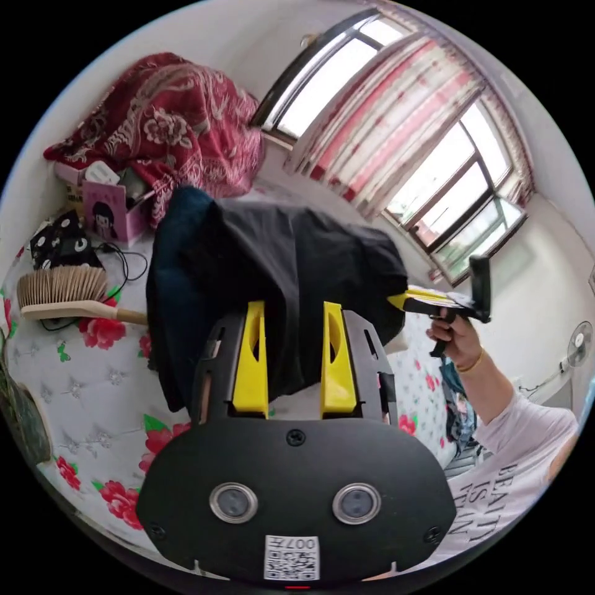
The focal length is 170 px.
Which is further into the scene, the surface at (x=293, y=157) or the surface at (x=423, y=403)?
The surface at (x=293, y=157)

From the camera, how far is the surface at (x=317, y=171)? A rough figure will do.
1.19 m

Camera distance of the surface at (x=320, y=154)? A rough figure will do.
1.05 m

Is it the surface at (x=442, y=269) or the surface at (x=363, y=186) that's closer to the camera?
The surface at (x=363, y=186)

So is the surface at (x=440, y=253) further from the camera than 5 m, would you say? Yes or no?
No

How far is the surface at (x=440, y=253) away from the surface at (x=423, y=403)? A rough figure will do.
2.19 m

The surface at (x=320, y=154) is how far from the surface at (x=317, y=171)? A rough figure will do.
0.15 m

